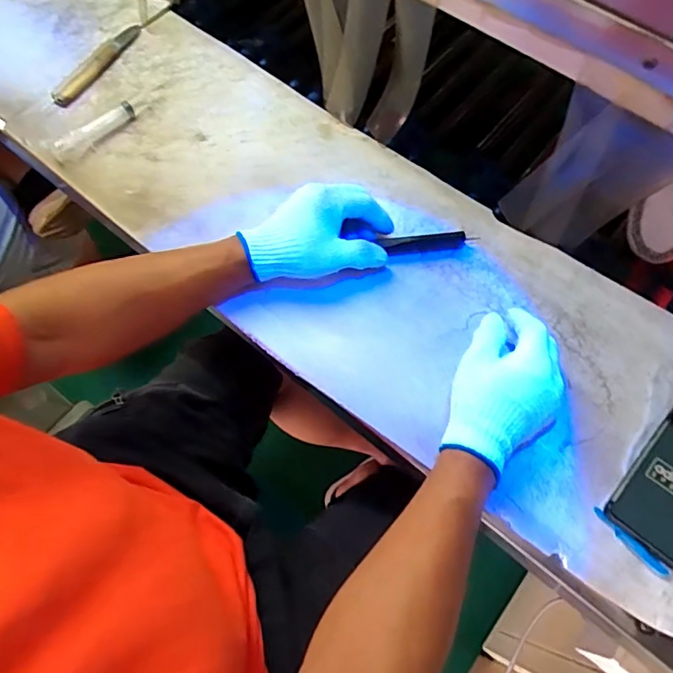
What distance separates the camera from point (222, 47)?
73.3cm

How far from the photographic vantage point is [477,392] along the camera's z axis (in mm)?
471

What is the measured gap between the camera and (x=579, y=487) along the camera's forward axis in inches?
19.60

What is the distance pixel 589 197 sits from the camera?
534 mm

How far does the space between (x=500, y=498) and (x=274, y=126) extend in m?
0.523

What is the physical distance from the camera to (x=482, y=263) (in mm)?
603

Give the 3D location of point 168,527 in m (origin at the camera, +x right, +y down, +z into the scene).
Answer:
(-0.142, 0.162, 0.439)

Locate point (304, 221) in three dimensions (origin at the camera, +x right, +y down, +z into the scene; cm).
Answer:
(-3.3, -11.9, 53.7)

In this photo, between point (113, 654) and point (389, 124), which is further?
point (389, 124)

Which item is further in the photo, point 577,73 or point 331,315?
point 331,315

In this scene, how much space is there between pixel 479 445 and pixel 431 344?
137 mm

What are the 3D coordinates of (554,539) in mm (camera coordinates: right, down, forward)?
(201, 188, 478)

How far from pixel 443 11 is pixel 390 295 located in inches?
11.06

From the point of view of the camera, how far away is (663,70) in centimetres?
40.8

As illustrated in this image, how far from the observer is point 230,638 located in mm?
390

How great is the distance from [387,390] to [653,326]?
0.303 metres

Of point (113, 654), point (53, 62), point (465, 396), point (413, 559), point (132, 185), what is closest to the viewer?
point (113, 654)

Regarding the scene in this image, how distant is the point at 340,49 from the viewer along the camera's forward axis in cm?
62.9

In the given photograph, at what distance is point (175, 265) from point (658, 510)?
51.1 cm

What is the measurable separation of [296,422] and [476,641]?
0.599 meters

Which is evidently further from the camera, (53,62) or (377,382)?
(53,62)

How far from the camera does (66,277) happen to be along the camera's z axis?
0.491 metres

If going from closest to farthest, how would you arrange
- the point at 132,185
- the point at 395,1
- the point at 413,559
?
the point at 413,559
the point at 395,1
the point at 132,185
